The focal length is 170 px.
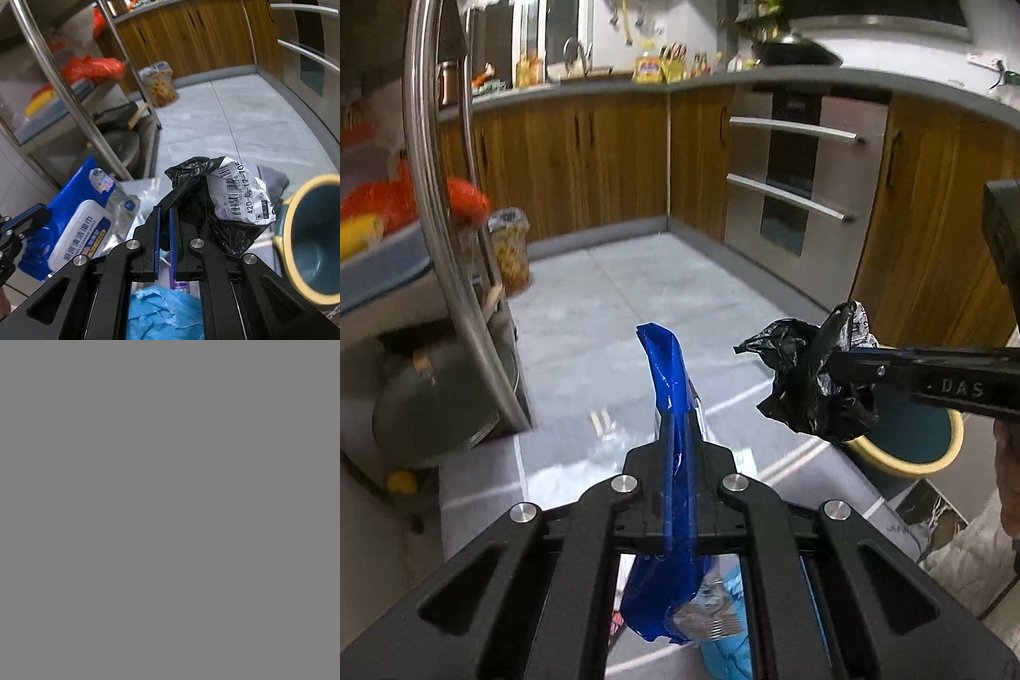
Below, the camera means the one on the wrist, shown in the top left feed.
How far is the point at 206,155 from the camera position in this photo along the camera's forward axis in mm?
780

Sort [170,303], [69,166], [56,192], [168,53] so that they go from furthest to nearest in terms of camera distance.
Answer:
[168,53] → [69,166] → [56,192] → [170,303]

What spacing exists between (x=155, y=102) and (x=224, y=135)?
64.5 centimetres

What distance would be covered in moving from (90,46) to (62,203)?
1.399 metres

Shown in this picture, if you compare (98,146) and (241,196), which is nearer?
(241,196)

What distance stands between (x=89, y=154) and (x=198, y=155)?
0.495m

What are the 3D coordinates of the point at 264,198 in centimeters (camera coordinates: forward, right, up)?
(12.2, 7.6, -2.3)

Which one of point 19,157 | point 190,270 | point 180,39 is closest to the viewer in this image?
point 190,270

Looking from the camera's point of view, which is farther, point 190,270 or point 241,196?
point 241,196

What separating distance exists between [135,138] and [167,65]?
75.2 centimetres

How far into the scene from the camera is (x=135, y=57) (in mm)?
1175

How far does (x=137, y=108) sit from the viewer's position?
831 mm

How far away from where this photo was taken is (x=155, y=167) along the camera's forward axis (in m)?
0.838

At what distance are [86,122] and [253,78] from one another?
4.497 feet

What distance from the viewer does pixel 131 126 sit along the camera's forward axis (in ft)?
2.512

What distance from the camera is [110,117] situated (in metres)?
0.840

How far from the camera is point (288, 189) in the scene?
52.9 cm

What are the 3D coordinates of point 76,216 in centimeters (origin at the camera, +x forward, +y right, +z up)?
(15.4, -9.6, -4.9)

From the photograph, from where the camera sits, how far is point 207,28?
3.119 feet

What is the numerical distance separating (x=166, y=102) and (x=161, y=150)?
0.503m

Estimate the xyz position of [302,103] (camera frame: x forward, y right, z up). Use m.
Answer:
(0.657, 0.712, 0.350)

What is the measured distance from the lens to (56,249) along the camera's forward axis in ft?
0.437

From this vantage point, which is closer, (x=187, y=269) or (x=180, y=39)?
(x=187, y=269)
